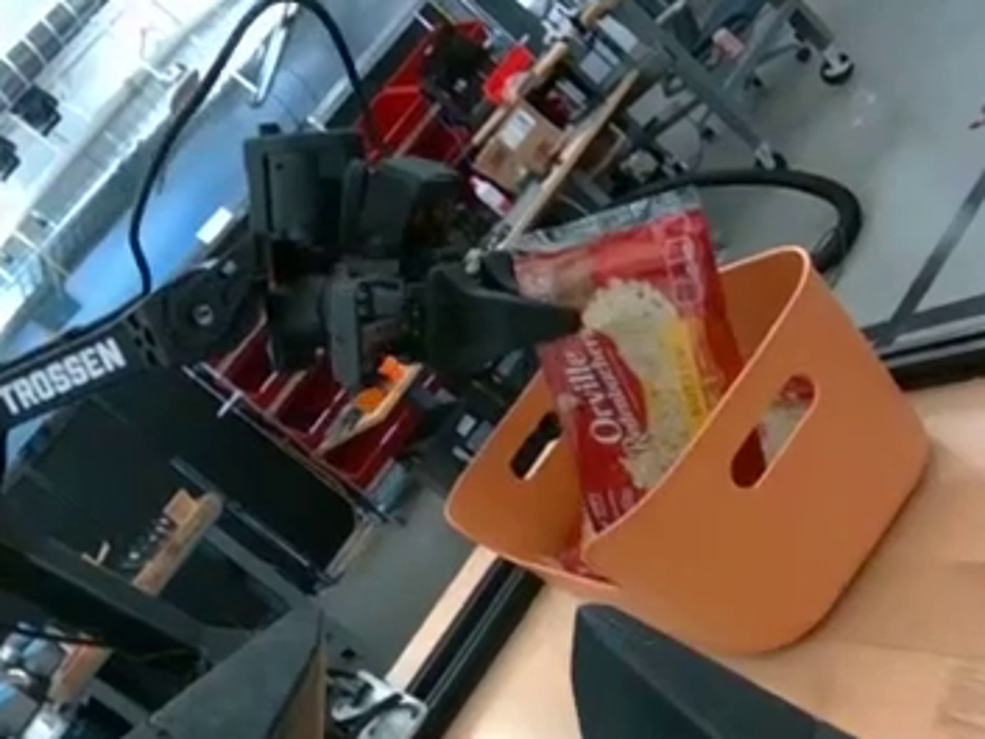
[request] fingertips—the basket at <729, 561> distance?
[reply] 0.333 m
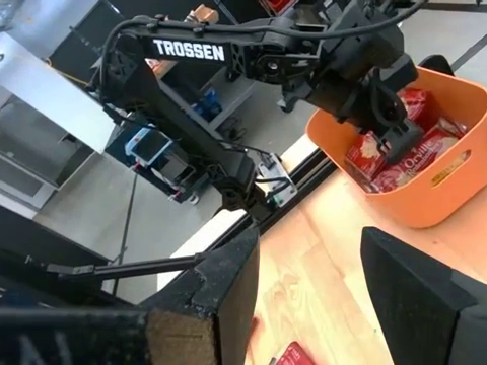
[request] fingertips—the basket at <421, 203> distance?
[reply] 0.343 m
